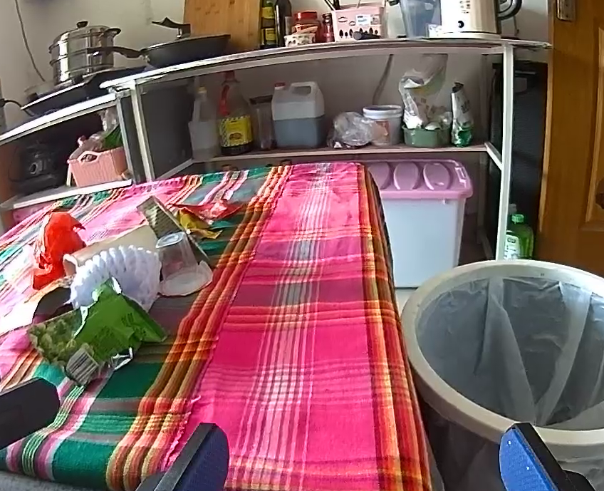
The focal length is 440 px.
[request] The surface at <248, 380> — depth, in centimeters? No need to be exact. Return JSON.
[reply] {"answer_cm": 23}
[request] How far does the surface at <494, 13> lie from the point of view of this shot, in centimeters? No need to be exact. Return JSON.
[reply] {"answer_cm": 87}
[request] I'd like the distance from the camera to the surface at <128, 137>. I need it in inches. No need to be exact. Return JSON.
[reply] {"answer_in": 47}
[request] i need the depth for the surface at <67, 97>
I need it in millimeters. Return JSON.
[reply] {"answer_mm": 1202}
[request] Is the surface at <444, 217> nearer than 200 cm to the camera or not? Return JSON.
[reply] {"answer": true}
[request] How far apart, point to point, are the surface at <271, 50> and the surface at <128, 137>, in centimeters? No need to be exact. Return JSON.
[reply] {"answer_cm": 49}
